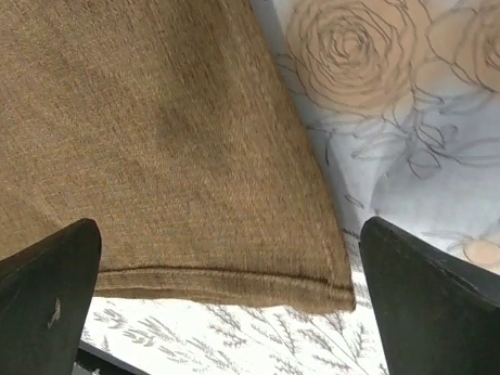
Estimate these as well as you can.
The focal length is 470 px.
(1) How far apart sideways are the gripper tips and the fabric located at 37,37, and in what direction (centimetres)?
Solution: Should be 7.6 centimetres to the left.
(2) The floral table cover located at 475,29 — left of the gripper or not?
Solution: No
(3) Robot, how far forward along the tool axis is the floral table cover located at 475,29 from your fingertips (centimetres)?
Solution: About 2.0 centimetres.
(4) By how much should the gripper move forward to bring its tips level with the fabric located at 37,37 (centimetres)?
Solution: Estimated 7.6 centimetres.
